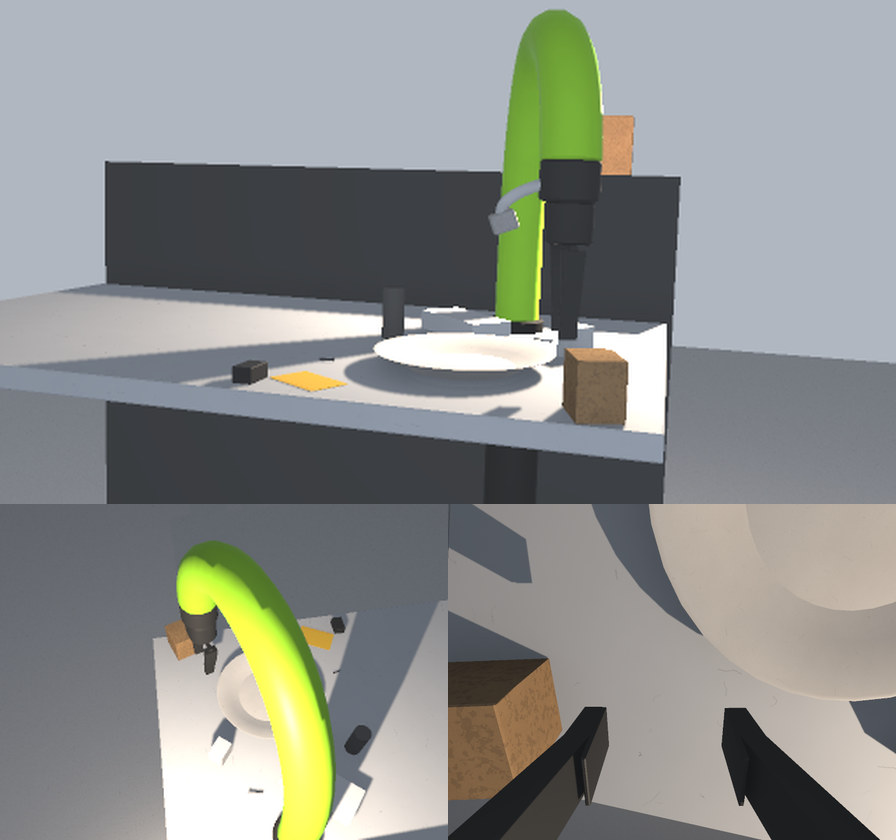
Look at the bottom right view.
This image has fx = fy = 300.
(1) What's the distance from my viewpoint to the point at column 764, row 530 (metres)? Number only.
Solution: 0.17
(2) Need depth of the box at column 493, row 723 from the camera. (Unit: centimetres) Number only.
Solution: 13
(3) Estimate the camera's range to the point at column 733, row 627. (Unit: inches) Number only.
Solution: 7
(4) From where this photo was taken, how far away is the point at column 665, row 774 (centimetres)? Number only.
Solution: 23
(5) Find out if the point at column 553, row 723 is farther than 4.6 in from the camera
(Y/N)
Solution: Y
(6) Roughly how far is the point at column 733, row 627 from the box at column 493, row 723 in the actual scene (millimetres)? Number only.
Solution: 129
